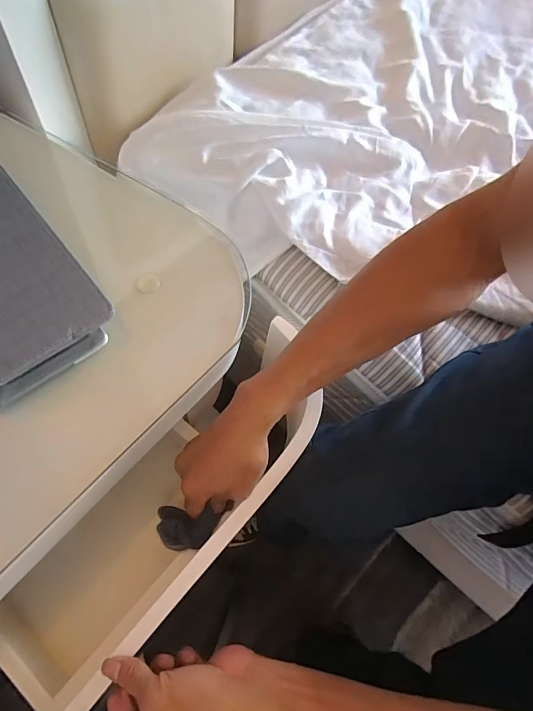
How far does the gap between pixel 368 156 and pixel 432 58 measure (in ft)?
0.891

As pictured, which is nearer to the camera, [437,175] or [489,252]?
[489,252]

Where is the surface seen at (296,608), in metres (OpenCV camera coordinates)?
(0.058, 0.516, 0.728)

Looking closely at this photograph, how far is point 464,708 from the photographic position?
9.99 inches

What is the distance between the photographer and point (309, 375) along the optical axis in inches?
13.59

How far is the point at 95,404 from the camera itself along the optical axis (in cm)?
36.6

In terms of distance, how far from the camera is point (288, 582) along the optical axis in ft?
2.471

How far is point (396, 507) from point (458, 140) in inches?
21.66

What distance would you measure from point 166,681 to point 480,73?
0.910 metres

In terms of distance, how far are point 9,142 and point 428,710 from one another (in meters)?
0.770

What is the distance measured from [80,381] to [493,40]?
86.6 cm

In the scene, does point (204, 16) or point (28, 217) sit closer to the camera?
point (28, 217)

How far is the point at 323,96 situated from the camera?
673 millimetres

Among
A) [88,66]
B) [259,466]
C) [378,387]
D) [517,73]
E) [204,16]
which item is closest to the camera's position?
[259,466]

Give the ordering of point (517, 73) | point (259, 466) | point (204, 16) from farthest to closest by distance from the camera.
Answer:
point (517, 73) > point (204, 16) > point (259, 466)

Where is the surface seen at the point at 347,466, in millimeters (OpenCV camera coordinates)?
(74, 109, 366)

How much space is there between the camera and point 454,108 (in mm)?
679

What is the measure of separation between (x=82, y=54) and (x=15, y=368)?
46.6 cm

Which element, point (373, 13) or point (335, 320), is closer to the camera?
point (335, 320)

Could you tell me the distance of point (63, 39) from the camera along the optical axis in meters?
0.522

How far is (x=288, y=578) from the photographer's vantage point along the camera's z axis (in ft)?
2.491

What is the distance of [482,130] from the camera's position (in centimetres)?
64.2

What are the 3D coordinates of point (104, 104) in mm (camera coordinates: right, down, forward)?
(-242, -355, 606)
